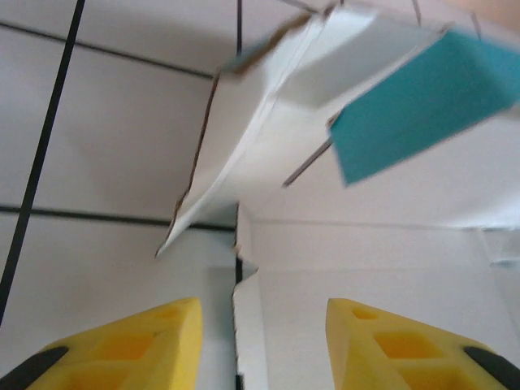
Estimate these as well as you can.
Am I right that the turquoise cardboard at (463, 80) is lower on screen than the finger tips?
no
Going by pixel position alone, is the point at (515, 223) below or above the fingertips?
above
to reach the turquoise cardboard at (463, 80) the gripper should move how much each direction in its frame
right: 0.041 m, up: 0.065 m, forward: 0.000 m
